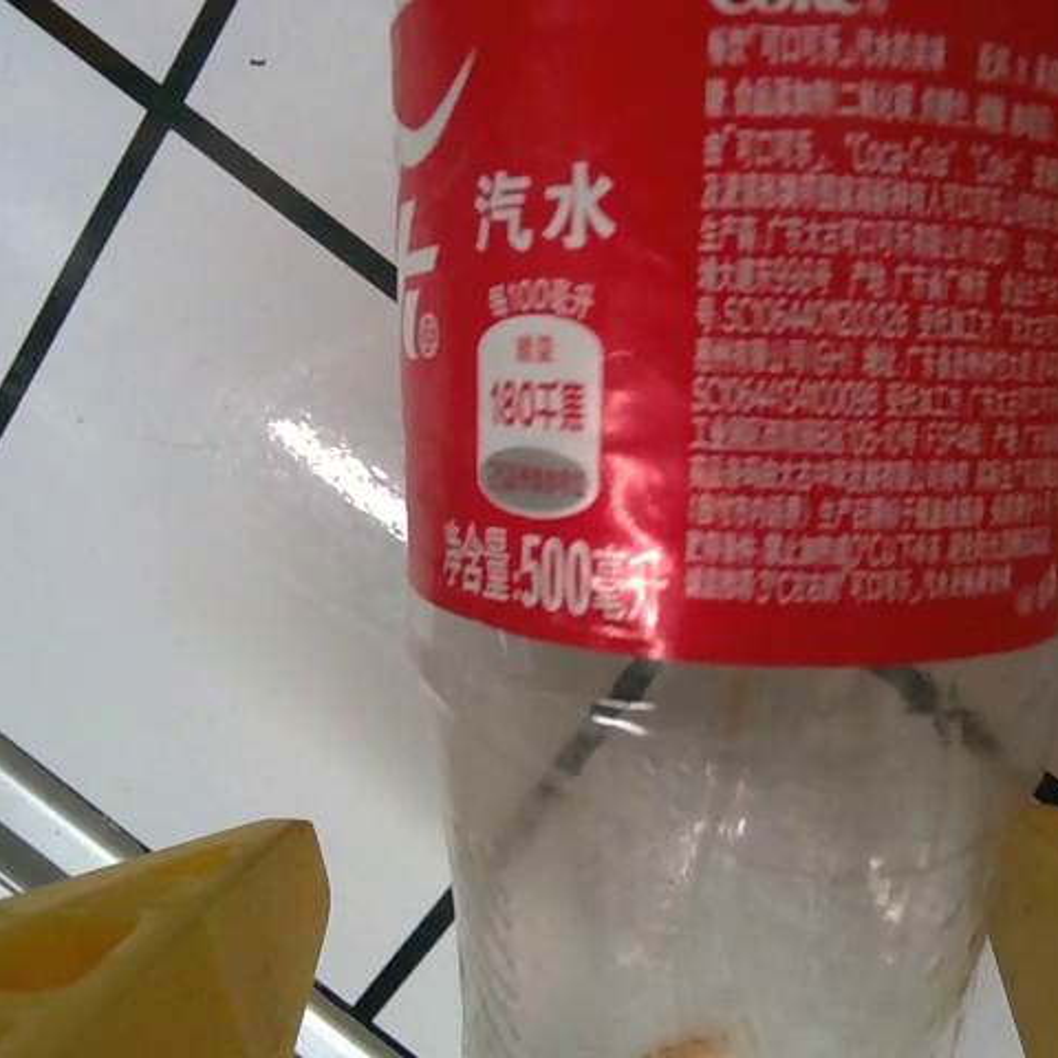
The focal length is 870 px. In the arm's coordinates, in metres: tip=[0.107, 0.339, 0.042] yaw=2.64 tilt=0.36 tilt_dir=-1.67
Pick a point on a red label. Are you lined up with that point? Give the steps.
Red label: at (754, 265)
Going straight down, the gripper lands at: (680, 749)
Offset right in the picture: about 0.012 m
Offset up in the picture: about 0.057 m
Picture right, in the arm's axes = (cos(yaw), sin(yaw)) = (cos(2.64), sin(2.64)) = (-0.877, 0.481)
Picture up, in the arm's axes = (-sin(yaw), cos(yaw)) = (-0.481, -0.877)
Move = offset right * picture right + offset up * picture up = 0.012 * (-0.877, 0.481) + 0.057 * (-0.481, -0.877) = (-0.038, -0.044) m
New position = tip + move = (0.107, 0.339) + (-0.038, -0.044) = (0.069, 0.295) m
Distance to move = sqrt((-0.038)^2 + (-0.044)^2) = 0.058 m
Lined up (within 0.02 m)? 0.058 >= 0.02, so no
